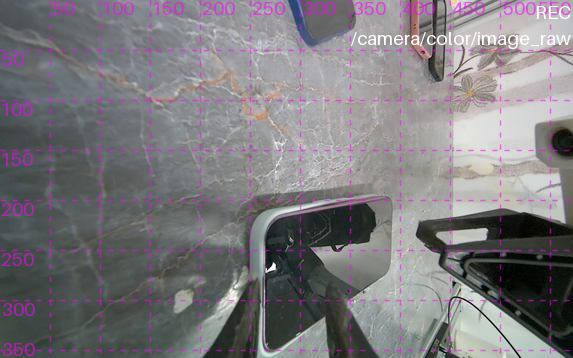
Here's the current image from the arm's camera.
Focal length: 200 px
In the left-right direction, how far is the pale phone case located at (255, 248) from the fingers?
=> Best guess: 1.9 centimeters left.
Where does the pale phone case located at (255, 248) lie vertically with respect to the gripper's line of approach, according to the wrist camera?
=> Looks like 0.9 centimeters up.
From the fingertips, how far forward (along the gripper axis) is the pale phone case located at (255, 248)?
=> 1.8 centimeters from the fingertips.
